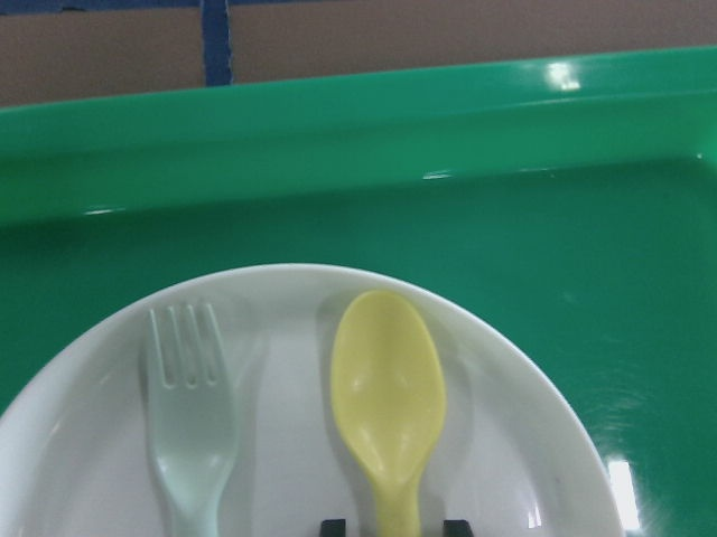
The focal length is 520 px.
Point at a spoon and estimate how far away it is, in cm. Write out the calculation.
Pixel: (387, 375)
Opposite edges: (334, 413), (444, 413)
Span in pixels = 444 − 334 = 110 px
Actual span ≈ 3.2 cm
Distance = focal length × actual span / span in pixels = 520 × 3.2 / 110 = 15.1 cm
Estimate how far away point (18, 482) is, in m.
0.142
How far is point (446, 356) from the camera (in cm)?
15.9
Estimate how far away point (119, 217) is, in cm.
16.5
